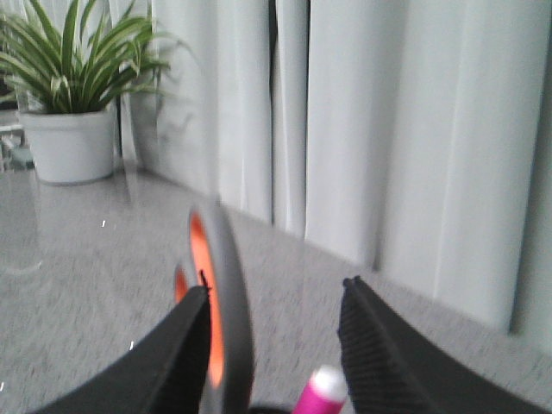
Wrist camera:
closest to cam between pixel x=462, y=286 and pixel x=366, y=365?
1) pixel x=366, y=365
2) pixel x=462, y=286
1)
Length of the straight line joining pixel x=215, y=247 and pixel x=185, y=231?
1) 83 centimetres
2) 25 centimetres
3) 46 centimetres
3)
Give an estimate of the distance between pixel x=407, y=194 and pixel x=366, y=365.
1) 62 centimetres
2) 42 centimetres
2)
